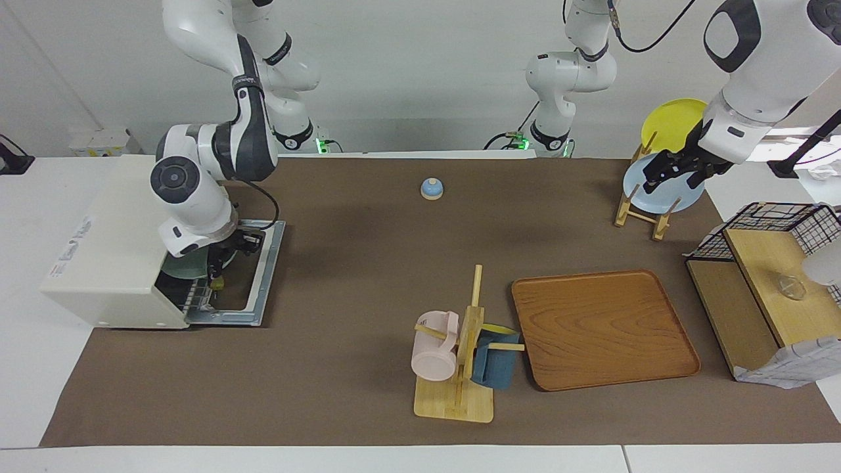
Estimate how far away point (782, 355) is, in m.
0.768
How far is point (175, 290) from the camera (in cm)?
93.4
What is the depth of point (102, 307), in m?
0.789
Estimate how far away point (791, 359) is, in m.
0.750
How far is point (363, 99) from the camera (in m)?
1.783
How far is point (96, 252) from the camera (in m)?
0.780
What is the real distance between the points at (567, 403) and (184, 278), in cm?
87.5
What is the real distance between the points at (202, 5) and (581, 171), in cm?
102.6
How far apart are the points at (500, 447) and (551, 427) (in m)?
0.112
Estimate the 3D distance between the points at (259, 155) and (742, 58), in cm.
72.0
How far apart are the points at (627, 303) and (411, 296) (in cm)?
51.5
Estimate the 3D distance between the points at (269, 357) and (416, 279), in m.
0.374
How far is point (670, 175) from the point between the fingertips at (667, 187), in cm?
7.6
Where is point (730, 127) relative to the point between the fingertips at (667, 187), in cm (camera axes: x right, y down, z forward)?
-3.1, -6.1, -19.6
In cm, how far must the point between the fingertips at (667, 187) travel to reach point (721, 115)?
20.8
